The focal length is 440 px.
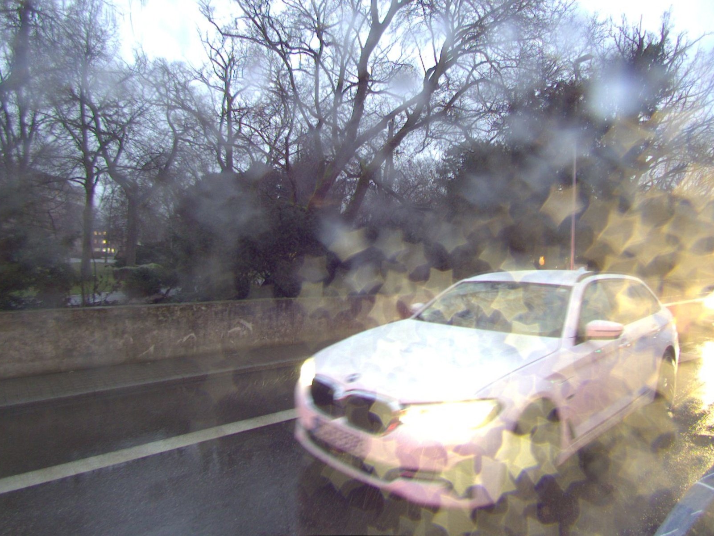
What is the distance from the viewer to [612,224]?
60.8 ft

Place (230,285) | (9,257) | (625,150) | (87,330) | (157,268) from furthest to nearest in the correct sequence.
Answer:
(625,150) → (157,268) → (230,285) → (9,257) → (87,330)

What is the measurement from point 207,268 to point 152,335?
7.89ft

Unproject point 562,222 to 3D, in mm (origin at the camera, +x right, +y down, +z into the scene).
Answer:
(8586, -1814, 18499)

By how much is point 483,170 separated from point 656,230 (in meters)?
16.5

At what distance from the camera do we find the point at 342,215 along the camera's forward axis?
14.2 meters

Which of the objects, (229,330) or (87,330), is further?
(229,330)

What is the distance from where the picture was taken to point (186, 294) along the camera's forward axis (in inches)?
351

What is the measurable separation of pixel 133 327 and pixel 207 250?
2682mm

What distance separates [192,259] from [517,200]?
11.3 metres

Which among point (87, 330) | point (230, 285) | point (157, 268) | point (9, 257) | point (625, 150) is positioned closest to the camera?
point (87, 330)

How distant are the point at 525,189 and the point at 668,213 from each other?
1583cm

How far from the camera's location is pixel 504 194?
1421cm

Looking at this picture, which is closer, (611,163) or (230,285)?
(230,285)

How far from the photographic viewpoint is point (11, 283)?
6140 mm

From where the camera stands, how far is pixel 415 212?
23.3m

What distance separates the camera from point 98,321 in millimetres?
5829

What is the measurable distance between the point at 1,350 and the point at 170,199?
25.9 metres

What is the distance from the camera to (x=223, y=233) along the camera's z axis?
8.98 meters

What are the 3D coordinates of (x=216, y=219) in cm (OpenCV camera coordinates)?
(-297, -98, 932)

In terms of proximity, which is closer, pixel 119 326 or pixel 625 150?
pixel 119 326

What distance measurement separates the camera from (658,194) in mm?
27591

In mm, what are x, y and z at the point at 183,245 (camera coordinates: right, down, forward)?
(-3308, -412, 8405)
